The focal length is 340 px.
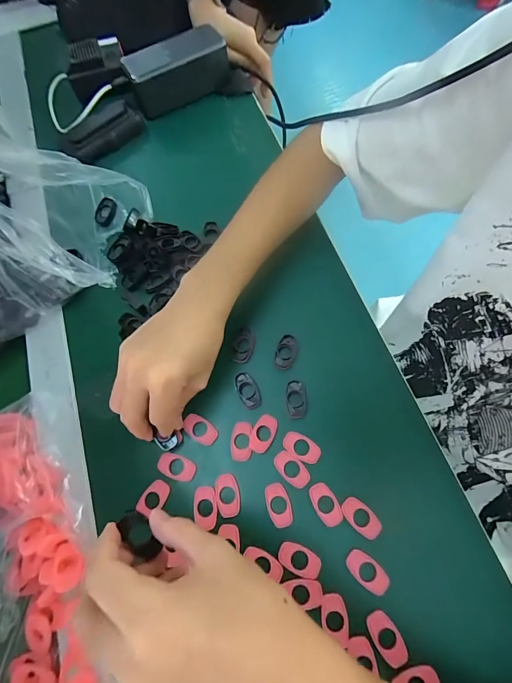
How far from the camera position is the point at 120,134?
43.8 cm

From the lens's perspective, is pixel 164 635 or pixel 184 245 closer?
pixel 164 635

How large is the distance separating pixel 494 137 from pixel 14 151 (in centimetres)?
42.6

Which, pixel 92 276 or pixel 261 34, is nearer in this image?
pixel 92 276

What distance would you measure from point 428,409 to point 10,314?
436 mm

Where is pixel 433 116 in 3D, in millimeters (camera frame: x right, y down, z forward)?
(128, -162, 241)

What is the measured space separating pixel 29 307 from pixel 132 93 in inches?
12.40

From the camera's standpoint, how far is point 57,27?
499mm

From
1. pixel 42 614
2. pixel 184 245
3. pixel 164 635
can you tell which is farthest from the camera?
pixel 184 245

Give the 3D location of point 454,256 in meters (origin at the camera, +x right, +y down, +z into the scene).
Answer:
(0.166, -0.071, 0.281)

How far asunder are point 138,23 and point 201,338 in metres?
0.749

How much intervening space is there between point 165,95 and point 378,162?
33.7cm

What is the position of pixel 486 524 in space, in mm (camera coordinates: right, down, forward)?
(244, 194, 356)

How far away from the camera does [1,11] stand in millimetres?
614

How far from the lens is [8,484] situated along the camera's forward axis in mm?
281

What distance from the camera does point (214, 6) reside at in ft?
1.504

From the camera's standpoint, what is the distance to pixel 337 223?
0.405 metres

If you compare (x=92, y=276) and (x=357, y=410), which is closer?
(x=92, y=276)

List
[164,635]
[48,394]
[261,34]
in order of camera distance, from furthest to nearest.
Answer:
[261,34] > [48,394] > [164,635]

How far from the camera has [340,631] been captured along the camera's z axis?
0.247 meters

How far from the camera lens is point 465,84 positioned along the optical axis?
215mm

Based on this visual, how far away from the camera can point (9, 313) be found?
0.336 metres

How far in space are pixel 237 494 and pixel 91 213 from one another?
0.344 meters
